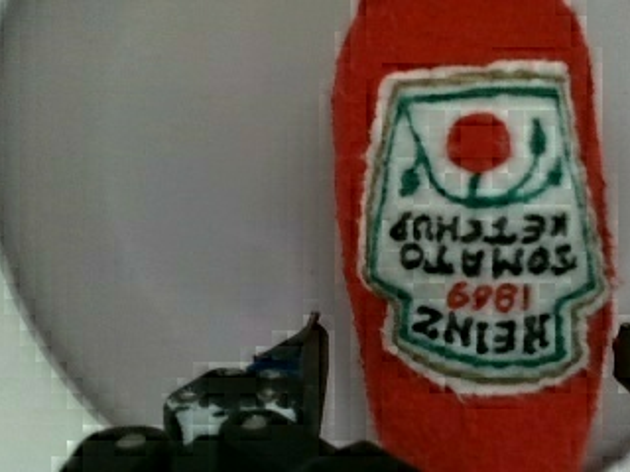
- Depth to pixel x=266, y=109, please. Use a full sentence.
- Relative to the camera, pixel x=266, y=109 sits at a depth of 186 mm.
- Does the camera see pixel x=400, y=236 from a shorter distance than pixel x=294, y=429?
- No
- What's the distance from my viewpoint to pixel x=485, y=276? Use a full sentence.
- Judging by eye, pixel x=485, y=276 is 142 mm from the camera.
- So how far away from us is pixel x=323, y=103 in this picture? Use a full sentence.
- The distance from the camera to pixel x=323, y=103 is 185 mm.
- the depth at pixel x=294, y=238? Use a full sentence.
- The depth of pixel x=294, y=238 is 192 mm.
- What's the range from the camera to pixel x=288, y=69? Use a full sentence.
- Judging by eye, pixel x=288, y=69 is 184 mm from the camera.
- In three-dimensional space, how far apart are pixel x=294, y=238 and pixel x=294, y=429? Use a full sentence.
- Pixel x=294, y=429 lies at a distance from pixel x=294, y=238 of about 96 mm.
